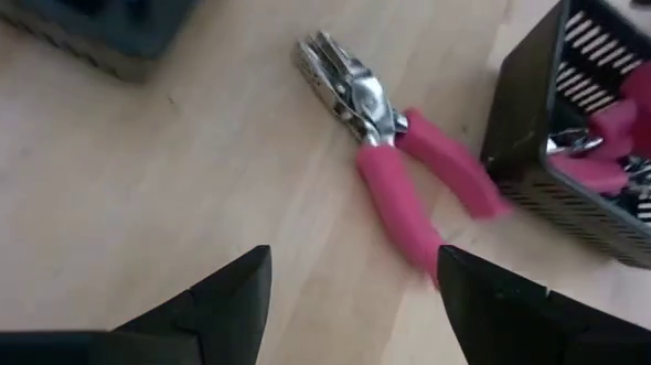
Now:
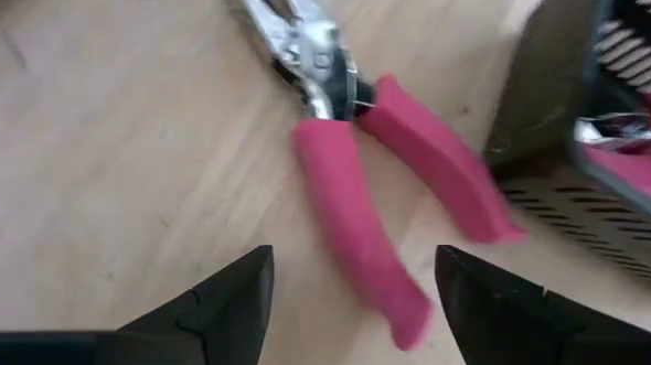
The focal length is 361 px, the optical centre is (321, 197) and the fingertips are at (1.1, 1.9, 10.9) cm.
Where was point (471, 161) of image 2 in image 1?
[474, 166]
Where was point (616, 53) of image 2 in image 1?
[566, 83]
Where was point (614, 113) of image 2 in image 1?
[566, 129]
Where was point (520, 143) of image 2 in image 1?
[506, 154]
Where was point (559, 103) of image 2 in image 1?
[531, 128]
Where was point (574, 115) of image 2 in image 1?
[542, 136]
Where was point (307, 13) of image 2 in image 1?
[355, 71]
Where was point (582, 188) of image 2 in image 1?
[548, 183]
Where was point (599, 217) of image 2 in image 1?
[560, 202]
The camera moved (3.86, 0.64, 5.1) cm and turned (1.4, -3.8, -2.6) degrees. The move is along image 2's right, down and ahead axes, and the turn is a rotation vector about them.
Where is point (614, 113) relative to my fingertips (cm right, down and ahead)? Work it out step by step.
Same point in image 1: (566, 129)
Lens distortion: small
With the camera's turn undone = (566, 129) rotated by (-1.4, 3.8, 2.6) degrees = (604, 147)
Shift in y = 147 − 113 = 34 px
Pixels from centre = 147 − 197 = -50 px
Depth = (focal length × move down − pixels from centre × move ahead) ÷ shift = (361 × 0.64 − (-50) × 5.1) ÷ 34 = (231.04 − (-255)) ÷ 34 = 486.04 ÷ 34 = 14.3 cm
Right of the camera = (x − centre x) × depth ÷ focal length = (614 − 321) × 14.3 ÷ 361 = 11.6 cm
Down from the camera = (y − centre y) × depth ÷ focal length = (113 − 197) × 14.3 ÷ 361 = -3.3 cm
Offset = (right, down, depth) − fingertips = (11.6, -3.3, 14.3) − (1.1, 1.9, 10.9) = (10.5, -5.2, 3.4) cm
Between the fingers? no
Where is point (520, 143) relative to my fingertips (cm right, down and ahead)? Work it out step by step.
Same point in image 1: (506, 154)
Lens distortion: small
With the camera's turn undone = (506, 154) rotated by (-1.4, 3.8, 2.6) degrees = (538, 171)
Shift in y = 171 − 143 = 28 px
Pixels from centre = 171 − 197 = -26 px
Depth = (focal length × move down − pixels from centre × move ahead) ÷ shift = (361 × 0.64 − (-26) × 5.1) ÷ 28 = (231.04 − (-132.6)) ÷ 28 = 363.64 ÷ 28 = 13.0 cm
Right of the camera = (x − centre x) × depth ÷ focal length = (520 − 321) × 13.0 ÷ 361 = 7.2 cm
Down from the camera = (y − centre y) × depth ÷ focal length = (143 − 197) × 13.0 ÷ 361 = -1.9 cm
Offset = (right, down, depth) − fingertips = (7.2, -1.9, 13.0) − (1.1, 1.9, 10.9) = (6.1, -3.8, 2.1) cm
Between the fingers? no
